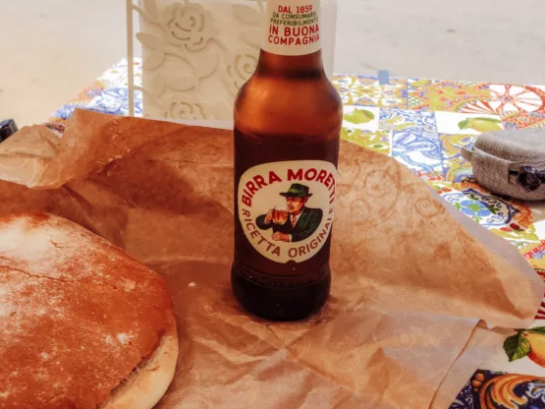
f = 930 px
Question: How far is the beer bottle at (287, 153) away from the bread roll at (9, 346)?
Answer: 0.190 m

Question: What's the camera's distance to the white metal napkin holder?
Answer: 0.708 m

Question: What distance is the beer bottle at (287, 153) from the camera at?
Answer: 0.533 m

Question: Of the bread roll and the spot at pixel (502, 199), which is a longer way from the camera?
Answer: the spot at pixel (502, 199)

Question: Depth to the spot at pixel (418, 325), please.
Answer: 0.546 m

